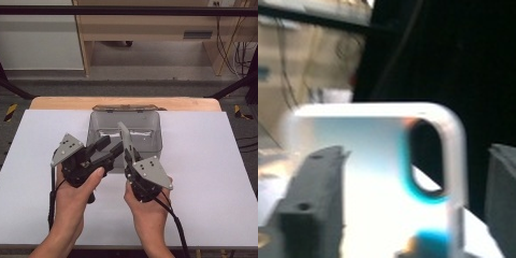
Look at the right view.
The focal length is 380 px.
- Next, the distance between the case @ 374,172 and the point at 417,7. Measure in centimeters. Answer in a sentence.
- They're about 133.5 cm apart.
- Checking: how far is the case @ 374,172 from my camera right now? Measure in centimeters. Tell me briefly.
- About 14.5 cm.
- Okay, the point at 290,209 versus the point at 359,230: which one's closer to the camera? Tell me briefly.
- The point at 290,209, it seems.
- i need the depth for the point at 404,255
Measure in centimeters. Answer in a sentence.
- I'd estimate 14.1 cm.
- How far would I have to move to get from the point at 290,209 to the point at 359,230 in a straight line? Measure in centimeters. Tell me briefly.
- Roughly 8.3 cm.
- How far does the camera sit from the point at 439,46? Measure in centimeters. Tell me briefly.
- Roughly 147.7 cm.
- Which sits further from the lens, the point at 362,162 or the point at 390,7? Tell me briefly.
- The point at 390,7.
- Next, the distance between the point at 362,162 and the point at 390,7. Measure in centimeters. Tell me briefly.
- roughly 138.4 cm
